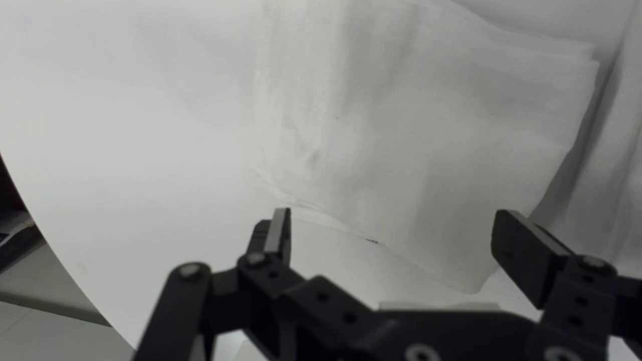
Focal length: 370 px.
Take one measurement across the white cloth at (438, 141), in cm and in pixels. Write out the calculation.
Real size ≈ 17.9 cm
Opposite edges: (255, 85), (552, 176)
Size in the image = √((552 − 255)² + (176 − 85)²) = 311 px
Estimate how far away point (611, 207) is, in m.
0.206
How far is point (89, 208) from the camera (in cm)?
41.7
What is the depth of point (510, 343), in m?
0.086
